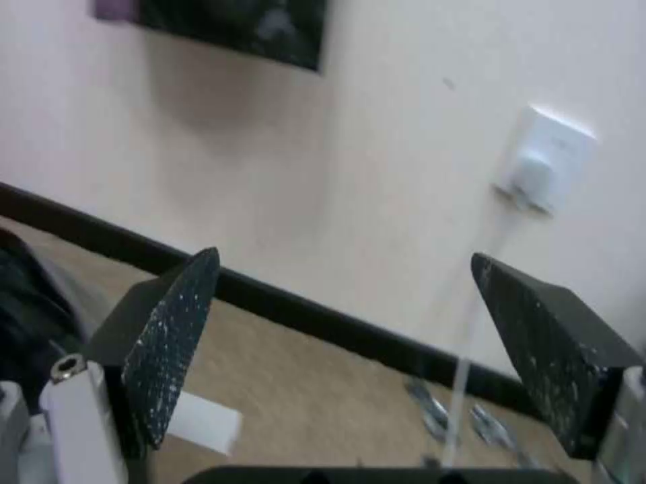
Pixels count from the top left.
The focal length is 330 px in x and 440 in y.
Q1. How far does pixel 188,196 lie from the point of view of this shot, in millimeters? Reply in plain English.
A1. The distance from the camera to pixel 188,196 is 589 mm.

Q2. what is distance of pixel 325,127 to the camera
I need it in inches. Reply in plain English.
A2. Measured from the camera, pixel 325,127 is 24.8 in away.

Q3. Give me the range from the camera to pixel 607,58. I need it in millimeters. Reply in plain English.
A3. From where the picture was taken, pixel 607,58 is about 525 mm away.

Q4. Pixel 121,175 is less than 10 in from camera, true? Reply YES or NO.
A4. NO

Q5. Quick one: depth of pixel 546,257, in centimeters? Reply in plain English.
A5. Looking through the camera, pixel 546,257 is about 70.1 cm away.

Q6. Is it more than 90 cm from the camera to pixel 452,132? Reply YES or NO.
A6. NO

